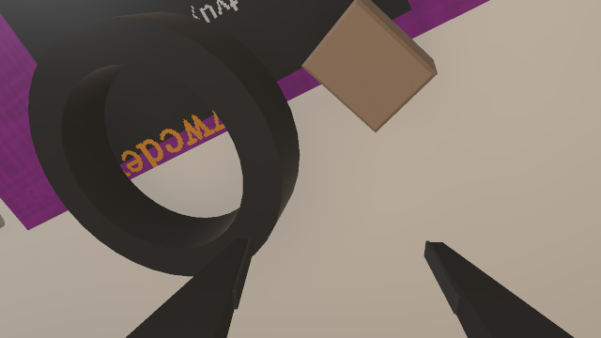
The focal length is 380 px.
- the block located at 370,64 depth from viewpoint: 108mm
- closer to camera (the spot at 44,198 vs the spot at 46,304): The spot at 44,198
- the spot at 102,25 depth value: 123mm
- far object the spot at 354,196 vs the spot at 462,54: The spot at 354,196
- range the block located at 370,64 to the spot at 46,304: 259mm
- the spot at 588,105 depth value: 120mm
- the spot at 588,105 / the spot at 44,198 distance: 244mm
